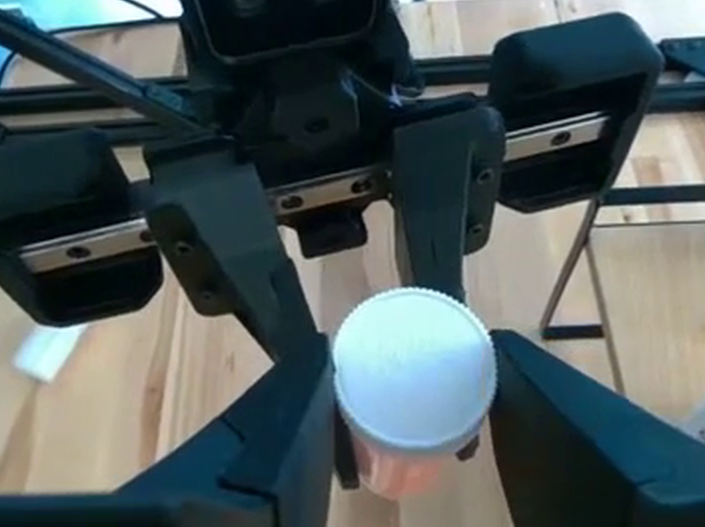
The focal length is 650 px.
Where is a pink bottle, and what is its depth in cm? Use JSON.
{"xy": [414, 358], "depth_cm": 10.0}
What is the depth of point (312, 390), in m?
0.082
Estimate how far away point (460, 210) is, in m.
0.166
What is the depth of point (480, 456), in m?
0.459
